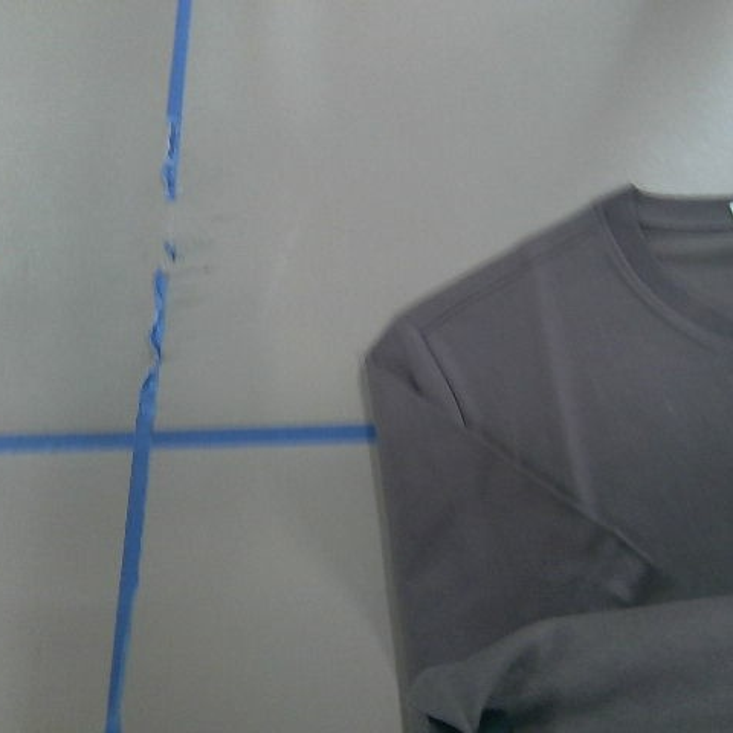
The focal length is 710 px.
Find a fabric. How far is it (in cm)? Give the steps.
Position in the image: (648, 411)
Endpoints: (626, 189), (679, 601)
Span in the image = √((679 − 626)² + (601 − 189)²) = 415 px
Actual span ≈ 23.4 cm
Depth = focal length × actual span ÷ span in the image = 710 × 23.4 ÷ 415 = 40.0 cm
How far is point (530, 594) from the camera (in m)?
0.36
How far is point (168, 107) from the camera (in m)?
0.45
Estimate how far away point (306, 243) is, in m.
0.42
